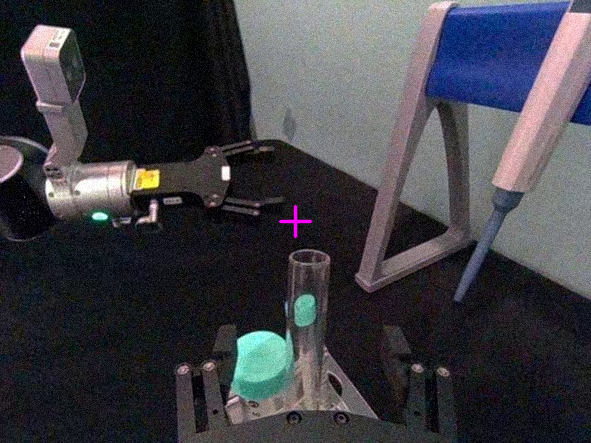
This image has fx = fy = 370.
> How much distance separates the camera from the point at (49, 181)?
33.0 cm
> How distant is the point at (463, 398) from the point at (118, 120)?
85.2 cm
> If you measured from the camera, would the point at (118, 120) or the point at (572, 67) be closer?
the point at (572, 67)
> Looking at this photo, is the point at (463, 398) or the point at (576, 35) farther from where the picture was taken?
the point at (463, 398)
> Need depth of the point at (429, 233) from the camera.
48.4 cm
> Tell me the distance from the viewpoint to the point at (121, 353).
33.8 cm
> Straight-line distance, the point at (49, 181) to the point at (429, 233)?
43.7 cm
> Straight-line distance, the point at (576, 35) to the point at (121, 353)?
40.9 cm
